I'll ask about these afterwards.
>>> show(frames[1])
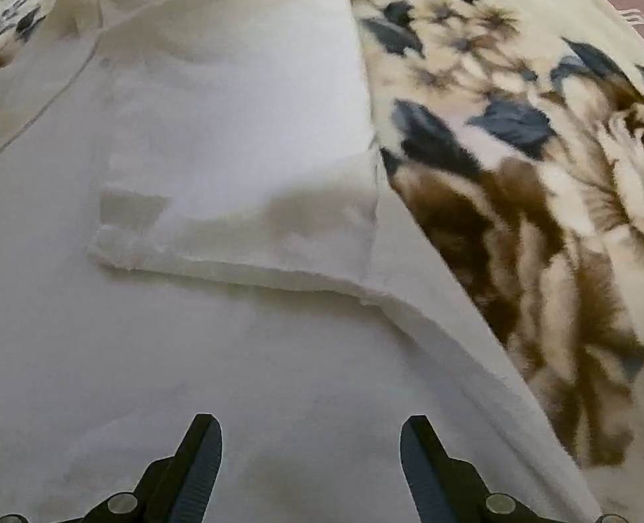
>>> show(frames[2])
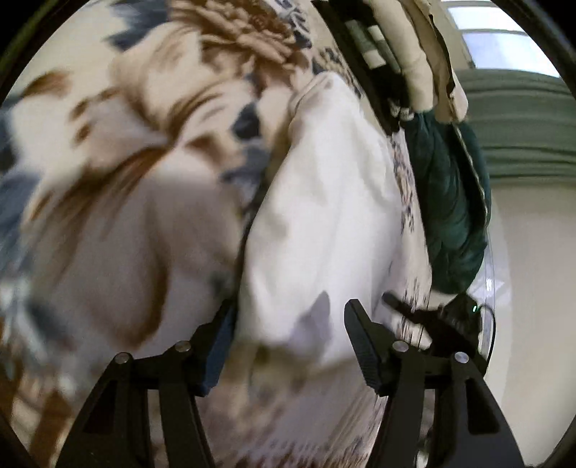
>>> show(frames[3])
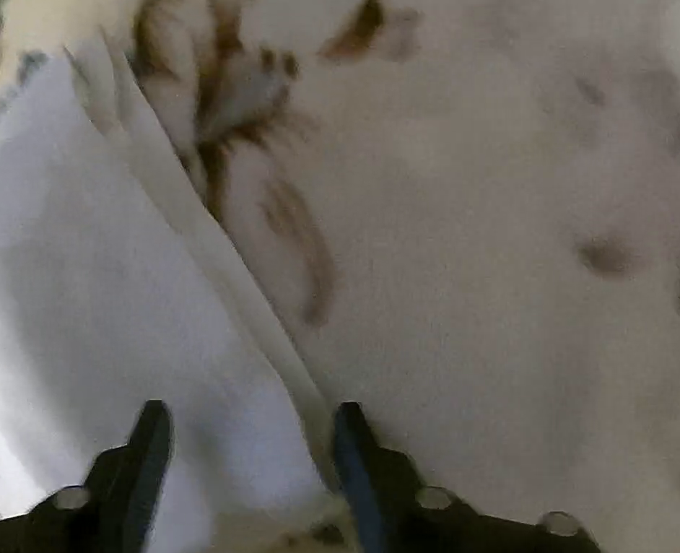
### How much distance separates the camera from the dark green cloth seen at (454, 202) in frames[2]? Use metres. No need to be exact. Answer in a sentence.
I'd estimate 0.49 m.

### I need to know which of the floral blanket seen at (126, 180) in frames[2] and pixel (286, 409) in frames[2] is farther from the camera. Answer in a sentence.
The farther one is pixel (286, 409) in frames[2].

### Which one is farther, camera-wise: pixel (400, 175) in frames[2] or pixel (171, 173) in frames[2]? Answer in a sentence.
Pixel (400, 175) in frames[2] is deeper.

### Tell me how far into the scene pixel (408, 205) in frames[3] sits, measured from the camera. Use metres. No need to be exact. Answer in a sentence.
It's 0.13 m away.

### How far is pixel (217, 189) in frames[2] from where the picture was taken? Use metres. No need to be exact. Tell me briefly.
0.11 m.

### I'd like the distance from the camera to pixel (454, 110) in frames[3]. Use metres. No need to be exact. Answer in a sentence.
I'd say 0.12 m.

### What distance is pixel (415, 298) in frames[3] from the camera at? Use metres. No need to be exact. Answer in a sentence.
Pixel (415, 298) in frames[3] sits about 0.13 m away.

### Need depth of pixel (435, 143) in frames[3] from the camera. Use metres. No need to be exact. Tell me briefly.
Looks like 0.13 m.

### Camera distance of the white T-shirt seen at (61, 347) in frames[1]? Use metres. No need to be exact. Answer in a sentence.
That's 0.15 m.

